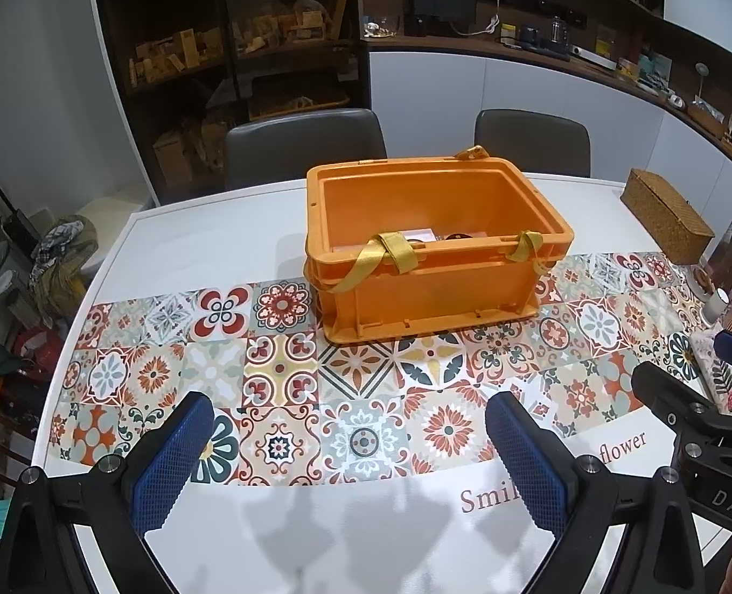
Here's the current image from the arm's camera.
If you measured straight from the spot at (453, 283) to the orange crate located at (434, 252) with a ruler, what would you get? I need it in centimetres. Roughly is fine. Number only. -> 7
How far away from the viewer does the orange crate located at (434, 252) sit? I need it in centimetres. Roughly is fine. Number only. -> 30
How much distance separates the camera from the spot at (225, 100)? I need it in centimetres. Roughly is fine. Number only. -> 128
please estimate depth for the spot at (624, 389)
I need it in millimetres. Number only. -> 338
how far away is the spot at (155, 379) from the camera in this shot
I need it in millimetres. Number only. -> 368
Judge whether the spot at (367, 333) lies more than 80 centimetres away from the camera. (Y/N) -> N.
